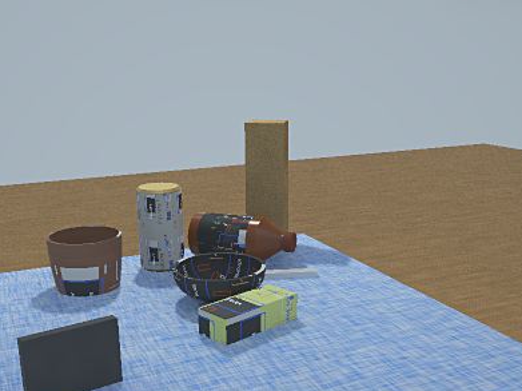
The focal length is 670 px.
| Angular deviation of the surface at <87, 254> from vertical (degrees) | 2 |
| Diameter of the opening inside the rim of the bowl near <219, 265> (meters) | 0.11 |
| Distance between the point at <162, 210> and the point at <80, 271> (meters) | 0.15 |
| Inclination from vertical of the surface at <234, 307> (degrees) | 89 |
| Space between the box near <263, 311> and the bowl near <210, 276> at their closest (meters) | 0.01 |
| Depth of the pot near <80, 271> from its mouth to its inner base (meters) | 0.07 |
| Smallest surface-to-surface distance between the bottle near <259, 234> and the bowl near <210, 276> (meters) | 0.07 |
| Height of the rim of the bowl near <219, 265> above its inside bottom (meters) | 0.04 |
